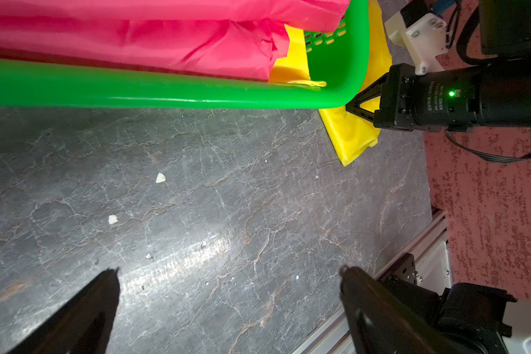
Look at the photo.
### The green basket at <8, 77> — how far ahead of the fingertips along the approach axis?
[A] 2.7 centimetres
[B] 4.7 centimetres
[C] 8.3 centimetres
[A] 2.7 centimetres

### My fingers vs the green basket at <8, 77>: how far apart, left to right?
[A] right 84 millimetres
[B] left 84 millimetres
[B] left 84 millimetres

